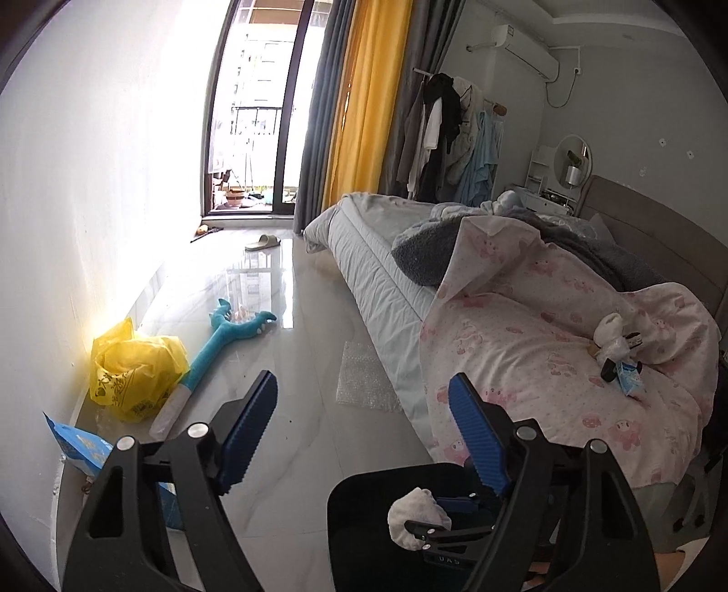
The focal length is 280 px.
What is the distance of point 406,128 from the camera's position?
64.65 inches

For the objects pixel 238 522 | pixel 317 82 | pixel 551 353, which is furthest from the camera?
pixel 317 82

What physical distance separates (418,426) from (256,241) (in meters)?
1.611

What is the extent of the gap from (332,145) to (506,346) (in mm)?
1740

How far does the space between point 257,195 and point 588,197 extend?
3.193 metres

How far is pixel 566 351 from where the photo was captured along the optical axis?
35.0 centimetres

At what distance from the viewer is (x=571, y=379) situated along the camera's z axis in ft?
0.964

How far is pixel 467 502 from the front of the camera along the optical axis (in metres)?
0.221

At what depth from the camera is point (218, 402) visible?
678 millimetres

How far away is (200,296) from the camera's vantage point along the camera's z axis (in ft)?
3.582

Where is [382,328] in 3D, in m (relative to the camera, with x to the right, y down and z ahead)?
(0.049, 0.063, 0.661)

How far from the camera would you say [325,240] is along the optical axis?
125.8 cm

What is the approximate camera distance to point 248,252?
1.551 meters

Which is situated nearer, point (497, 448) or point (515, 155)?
point (497, 448)

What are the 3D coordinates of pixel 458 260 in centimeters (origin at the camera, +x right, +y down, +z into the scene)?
(15.8, -6.7, 43.5)

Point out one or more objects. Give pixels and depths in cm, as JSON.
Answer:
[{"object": "cloth", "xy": [415, 515], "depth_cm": 22.9}, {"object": "bin", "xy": [359, 509], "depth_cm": 29.3}]

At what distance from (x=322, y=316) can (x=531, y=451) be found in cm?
107.8

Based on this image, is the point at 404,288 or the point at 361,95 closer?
the point at 404,288
